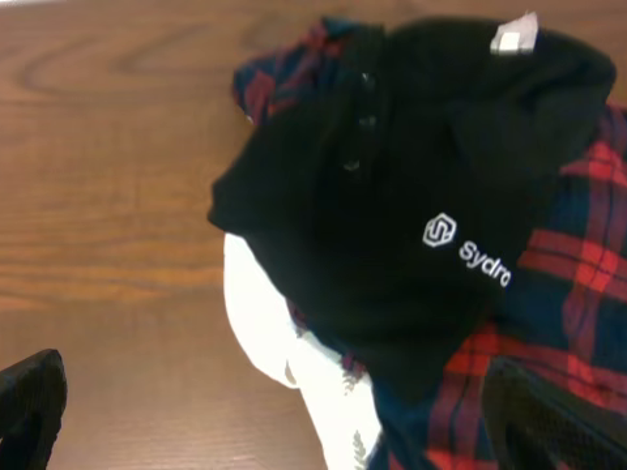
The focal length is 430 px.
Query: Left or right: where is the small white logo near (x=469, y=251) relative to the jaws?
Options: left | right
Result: right
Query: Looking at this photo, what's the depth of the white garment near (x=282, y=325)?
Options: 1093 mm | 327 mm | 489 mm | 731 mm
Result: 327 mm
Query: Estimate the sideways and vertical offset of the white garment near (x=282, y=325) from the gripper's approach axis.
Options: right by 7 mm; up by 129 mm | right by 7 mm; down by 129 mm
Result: right by 7 mm; down by 129 mm
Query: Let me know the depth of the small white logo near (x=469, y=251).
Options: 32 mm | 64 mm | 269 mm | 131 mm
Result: 269 mm
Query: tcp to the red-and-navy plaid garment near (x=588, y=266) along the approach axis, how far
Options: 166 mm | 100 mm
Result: 166 mm
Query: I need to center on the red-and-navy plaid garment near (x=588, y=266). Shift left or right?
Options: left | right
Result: right
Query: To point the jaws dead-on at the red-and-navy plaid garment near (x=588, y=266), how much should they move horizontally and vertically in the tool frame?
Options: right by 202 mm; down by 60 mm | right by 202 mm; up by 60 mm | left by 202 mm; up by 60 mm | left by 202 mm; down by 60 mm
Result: right by 202 mm; down by 60 mm
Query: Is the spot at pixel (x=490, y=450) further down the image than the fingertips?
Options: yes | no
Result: yes
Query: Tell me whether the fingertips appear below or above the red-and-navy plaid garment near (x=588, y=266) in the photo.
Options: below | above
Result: below
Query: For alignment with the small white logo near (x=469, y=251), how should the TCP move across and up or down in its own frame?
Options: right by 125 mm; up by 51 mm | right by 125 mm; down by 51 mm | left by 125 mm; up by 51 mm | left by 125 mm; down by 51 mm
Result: right by 125 mm; down by 51 mm
